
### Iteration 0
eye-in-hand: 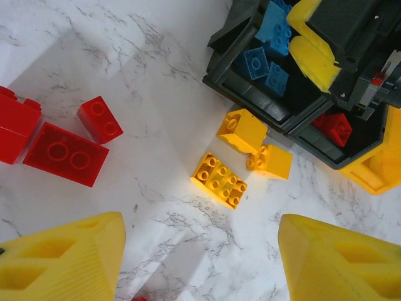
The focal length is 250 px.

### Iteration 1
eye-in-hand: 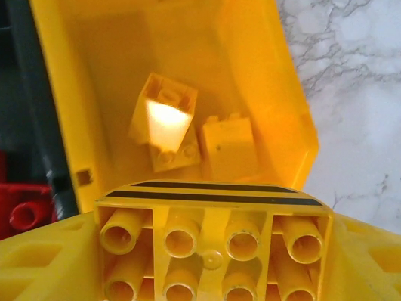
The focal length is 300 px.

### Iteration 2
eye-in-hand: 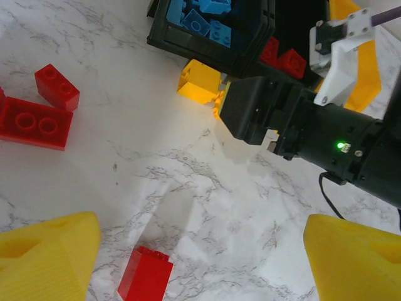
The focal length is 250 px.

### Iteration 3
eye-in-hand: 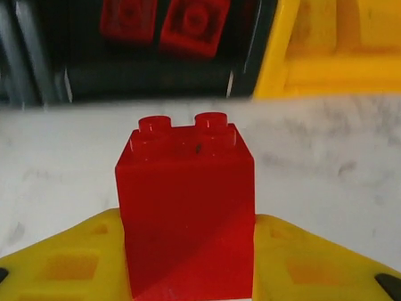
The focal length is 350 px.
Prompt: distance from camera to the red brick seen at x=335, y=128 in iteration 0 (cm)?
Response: 31.7

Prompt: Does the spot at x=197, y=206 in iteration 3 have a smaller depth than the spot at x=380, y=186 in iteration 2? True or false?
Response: True.

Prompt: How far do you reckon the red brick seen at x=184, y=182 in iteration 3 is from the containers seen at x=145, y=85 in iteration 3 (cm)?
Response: 12.6

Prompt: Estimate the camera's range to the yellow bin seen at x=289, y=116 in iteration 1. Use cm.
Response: 16.0

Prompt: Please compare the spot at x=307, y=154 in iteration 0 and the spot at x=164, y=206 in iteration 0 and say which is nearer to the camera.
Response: spot at x=164, y=206 in iteration 0

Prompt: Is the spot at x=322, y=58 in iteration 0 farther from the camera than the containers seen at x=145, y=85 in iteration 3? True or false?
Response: True.

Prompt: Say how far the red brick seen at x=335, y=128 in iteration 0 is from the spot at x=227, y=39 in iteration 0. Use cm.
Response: 18.4

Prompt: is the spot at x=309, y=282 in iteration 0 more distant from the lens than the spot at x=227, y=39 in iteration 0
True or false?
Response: False.

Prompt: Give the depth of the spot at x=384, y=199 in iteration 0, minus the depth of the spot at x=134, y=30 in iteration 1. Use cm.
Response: 26.4

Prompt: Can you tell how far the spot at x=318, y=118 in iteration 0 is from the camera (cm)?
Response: 32.7

